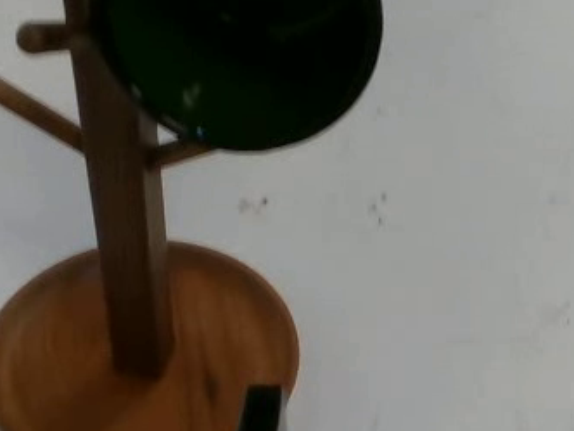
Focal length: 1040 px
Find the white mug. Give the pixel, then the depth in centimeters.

The camera can't see the white mug from here.

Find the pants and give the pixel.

The camera can't see the pants from here.

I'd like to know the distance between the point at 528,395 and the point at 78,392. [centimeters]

Just about 21.3 cm.

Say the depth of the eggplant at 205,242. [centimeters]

I don't see an eggplant.

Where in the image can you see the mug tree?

123,251

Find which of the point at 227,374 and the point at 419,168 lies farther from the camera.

The point at 419,168.

